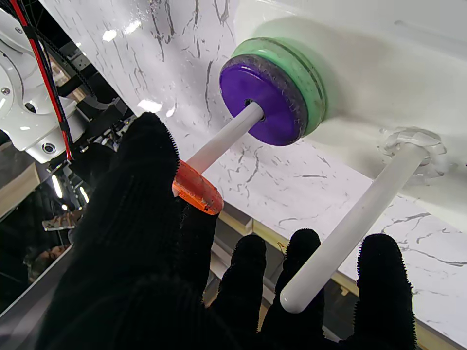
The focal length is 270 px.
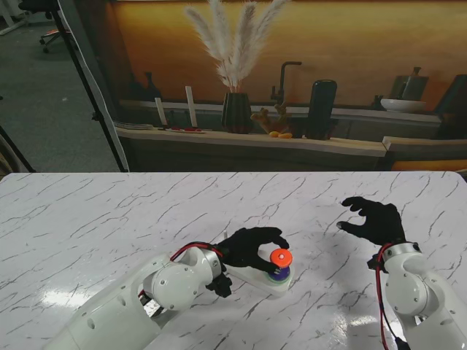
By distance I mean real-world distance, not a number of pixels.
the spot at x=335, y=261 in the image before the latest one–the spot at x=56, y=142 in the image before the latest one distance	12.0 inches
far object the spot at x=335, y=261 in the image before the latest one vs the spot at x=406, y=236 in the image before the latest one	the spot at x=406, y=236 in the image before the latest one
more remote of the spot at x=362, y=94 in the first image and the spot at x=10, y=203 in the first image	the spot at x=10, y=203 in the first image
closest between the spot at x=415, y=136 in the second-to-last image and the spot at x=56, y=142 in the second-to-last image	the spot at x=415, y=136 in the second-to-last image
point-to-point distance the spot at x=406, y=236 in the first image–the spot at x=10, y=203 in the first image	80.4 inches
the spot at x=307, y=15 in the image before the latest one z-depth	4.3 inches
